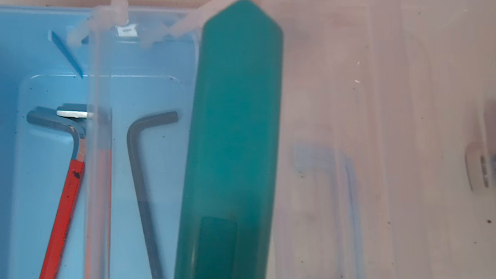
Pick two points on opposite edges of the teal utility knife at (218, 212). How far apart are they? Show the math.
True size ~ 2.7 cm
Edge pixels: (181, 210), (271, 216)
Apparent size = sqrt((271 - 181)**2 + (216 - 210)**2) = 90 px
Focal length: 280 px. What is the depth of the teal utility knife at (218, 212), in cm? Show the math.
Distance from the camera = focal length * true size / apparent size = 280 * 2.7 / 90 = 8.4 cm
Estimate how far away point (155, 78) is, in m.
0.246
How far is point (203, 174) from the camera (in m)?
0.083
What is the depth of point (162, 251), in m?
0.229
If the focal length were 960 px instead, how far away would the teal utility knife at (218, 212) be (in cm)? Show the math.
Distance from the camera = focal length * true size / apparent size = 960 * 2.7 / 90 = 28.8 cm
